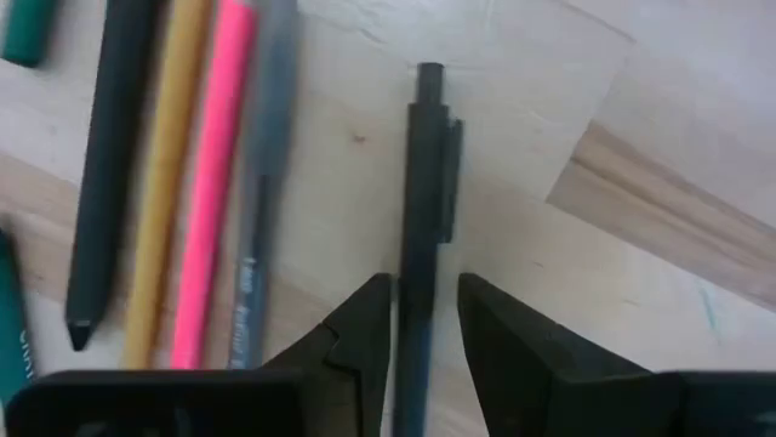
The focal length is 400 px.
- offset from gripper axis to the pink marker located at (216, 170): 55 mm to the left, then 33 mm up
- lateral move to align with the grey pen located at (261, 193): 44 mm to the left
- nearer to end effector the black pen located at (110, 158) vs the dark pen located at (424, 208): the dark pen
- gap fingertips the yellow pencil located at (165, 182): 75 mm
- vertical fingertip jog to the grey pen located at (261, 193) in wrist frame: 26 mm up
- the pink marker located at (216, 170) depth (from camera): 101 mm
